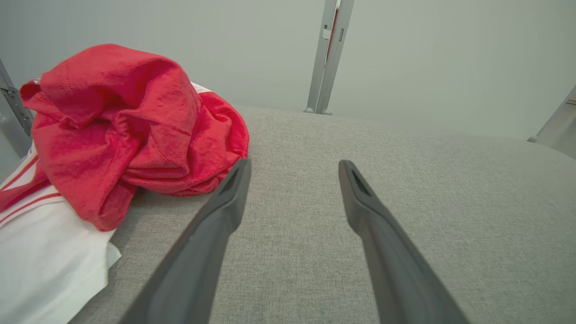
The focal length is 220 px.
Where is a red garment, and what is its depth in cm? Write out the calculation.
Position in the image: (128, 132)
Edge pixels: (102, 45), (158, 192)
Size in the image = sqrt((158 - 102)**2 + (192 - 45)**2) = 157 px
True size ~ 13.5 cm
Distance from the camera = focal length * true size / size in the image = 220 * 13.5 / 157 = 18.9 cm
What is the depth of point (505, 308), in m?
0.177
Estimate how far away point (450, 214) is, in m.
0.250
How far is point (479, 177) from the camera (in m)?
0.318
